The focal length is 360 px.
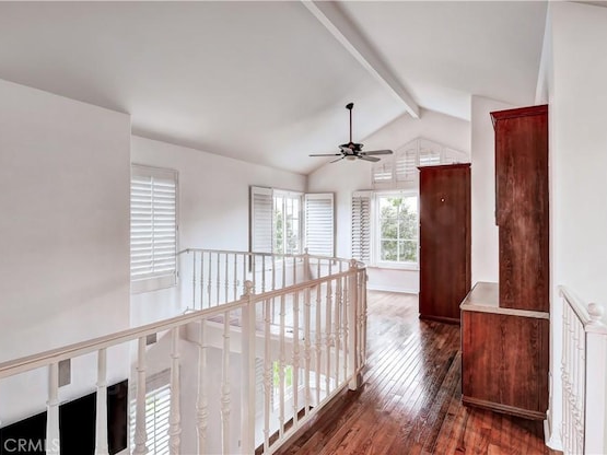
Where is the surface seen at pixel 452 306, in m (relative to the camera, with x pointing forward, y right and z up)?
(5.18, 2.10, -1.12)

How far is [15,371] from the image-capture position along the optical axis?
1.05m

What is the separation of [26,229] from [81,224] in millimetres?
471

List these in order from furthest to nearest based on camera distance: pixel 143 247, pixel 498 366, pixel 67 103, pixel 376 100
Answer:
pixel 376 100 → pixel 143 247 → pixel 67 103 → pixel 498 366

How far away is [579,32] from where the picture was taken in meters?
2.14

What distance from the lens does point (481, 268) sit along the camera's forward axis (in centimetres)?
477

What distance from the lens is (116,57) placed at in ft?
10.1

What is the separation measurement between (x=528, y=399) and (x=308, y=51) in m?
3.78

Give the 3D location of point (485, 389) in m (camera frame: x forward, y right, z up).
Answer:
(2.82, 1.39, -1.24)

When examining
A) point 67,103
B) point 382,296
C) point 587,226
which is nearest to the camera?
point 587,226

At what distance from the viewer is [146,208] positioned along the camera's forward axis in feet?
14.7

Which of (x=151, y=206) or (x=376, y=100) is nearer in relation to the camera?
(x=151, y=206)

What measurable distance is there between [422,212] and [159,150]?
12.6ft

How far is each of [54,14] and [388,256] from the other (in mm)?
6453

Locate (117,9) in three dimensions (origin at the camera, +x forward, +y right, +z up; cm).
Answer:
(262, -137, 161)

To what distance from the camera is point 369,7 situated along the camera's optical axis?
10.4 ft

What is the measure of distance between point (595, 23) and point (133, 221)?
445 centimetres

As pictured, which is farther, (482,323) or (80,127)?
(80,127)

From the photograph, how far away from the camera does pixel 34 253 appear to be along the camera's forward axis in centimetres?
307

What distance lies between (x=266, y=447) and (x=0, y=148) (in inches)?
121

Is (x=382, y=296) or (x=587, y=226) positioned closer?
(x=587, y=226)

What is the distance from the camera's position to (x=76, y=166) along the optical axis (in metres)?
3.40

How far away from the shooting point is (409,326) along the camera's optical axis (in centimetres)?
503
